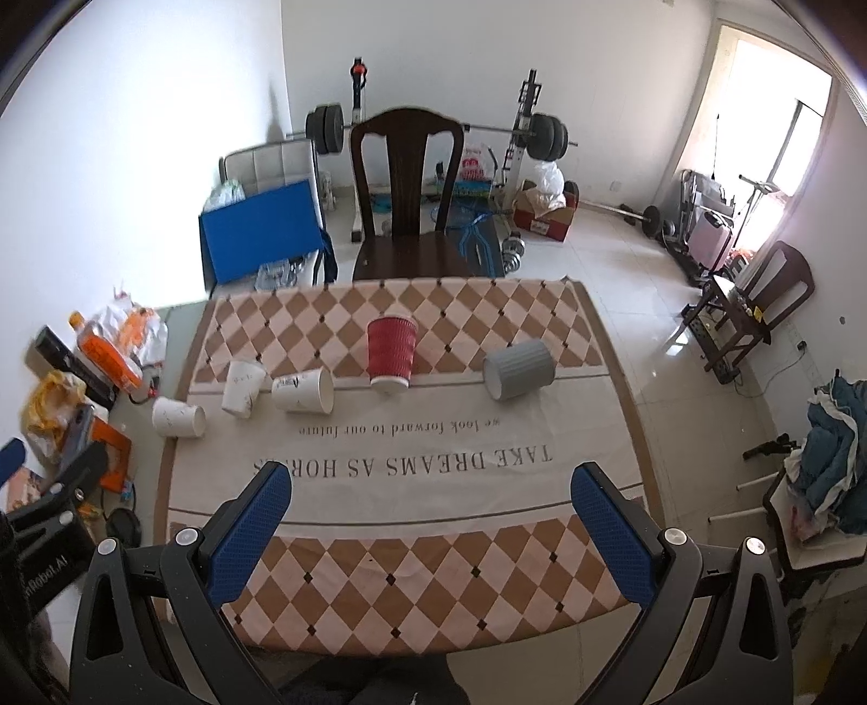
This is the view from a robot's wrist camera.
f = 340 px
A crop window is centered on the grey cup at pixel <522, 368>. To re-center it on the calligraphy cup at pixel <305, 392>, which way should it slide, left or right? Left.
Which side of the calligraphy cup at pixel <305, 392> is the grey cup at pixel <522, 368> not on, right or left? Left.
